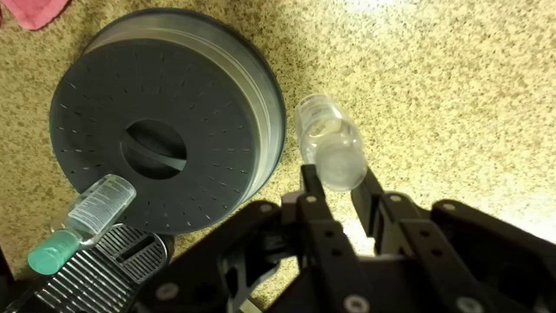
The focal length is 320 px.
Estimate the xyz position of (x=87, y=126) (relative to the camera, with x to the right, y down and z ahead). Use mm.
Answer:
(-189, -30, 313)

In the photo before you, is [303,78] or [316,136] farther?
[303,78]

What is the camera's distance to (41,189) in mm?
441

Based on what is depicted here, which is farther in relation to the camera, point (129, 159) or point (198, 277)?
point (129, 159)

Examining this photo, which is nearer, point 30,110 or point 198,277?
point 198,277

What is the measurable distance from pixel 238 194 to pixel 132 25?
0.206 meters

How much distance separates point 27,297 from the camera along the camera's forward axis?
320mm

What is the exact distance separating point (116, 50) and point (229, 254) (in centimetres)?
26.0

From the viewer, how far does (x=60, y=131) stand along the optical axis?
1.040 feet

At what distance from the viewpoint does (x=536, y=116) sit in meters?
0.380

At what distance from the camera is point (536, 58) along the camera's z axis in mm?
354

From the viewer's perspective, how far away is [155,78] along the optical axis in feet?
0.957

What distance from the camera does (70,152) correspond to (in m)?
0.325

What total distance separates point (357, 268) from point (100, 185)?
299 mm

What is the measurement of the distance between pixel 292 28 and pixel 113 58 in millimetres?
183

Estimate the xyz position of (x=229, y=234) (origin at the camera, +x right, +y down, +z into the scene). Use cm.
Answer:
(-1.7, 2.5, 10.5)

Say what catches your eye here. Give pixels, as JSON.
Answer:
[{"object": "small clear bottle", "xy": [321, 114]}]

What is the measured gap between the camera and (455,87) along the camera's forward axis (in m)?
0.369
